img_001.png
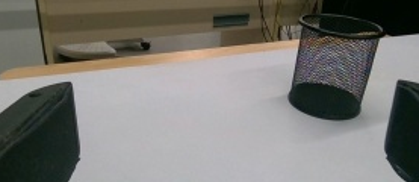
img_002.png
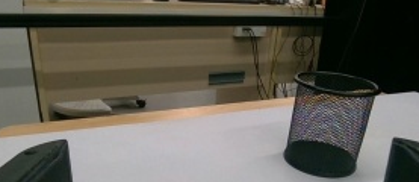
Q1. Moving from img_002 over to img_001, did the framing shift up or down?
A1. Down

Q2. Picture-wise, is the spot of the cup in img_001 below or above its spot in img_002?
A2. Above

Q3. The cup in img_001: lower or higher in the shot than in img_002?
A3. Higher

